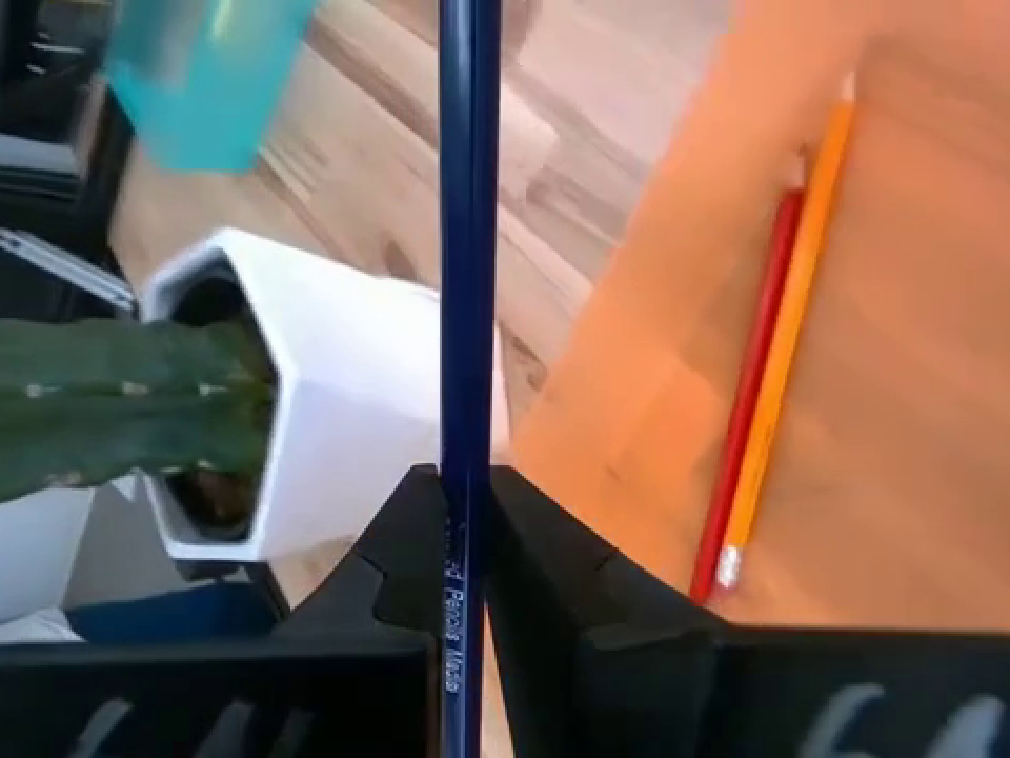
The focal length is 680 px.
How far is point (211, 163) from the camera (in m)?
0.52
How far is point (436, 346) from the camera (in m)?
0.32
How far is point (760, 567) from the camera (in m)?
0.25
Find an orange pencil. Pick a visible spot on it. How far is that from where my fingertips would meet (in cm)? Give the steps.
Where the fingertips would meet: at (472, 495), depth ≈ 10.9 cm
Orange pencil: at (823, 180), depth ≈ 22.7 cm
Ahead = object depth - fingertip depth = 22.7 - 10.9 = 11.8 cm
Right of the fingertips ≈ 12.9 cm
Down from the fingertips ≈ -8.5 cm
Distance = √(ahead² + right² + down²) = √(11.8² + 12.9² + (-8.5)²) = 19.4 cm
